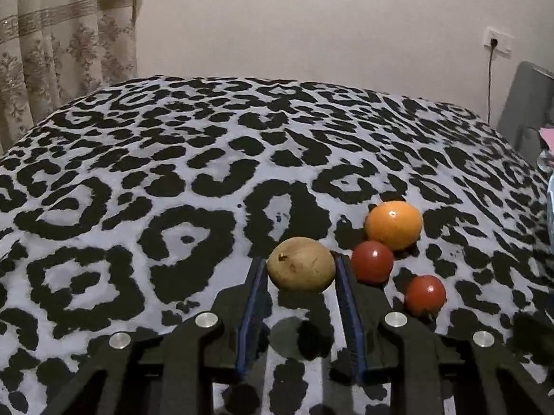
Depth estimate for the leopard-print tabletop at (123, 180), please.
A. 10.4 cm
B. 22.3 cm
B. 22.3 cm
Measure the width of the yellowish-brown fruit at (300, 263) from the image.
2.8 cm
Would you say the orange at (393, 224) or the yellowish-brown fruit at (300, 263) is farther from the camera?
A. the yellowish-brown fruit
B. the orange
B. the orange
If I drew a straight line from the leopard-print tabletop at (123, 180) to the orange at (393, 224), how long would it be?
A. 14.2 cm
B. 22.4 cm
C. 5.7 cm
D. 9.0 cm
B. 22.4 cm
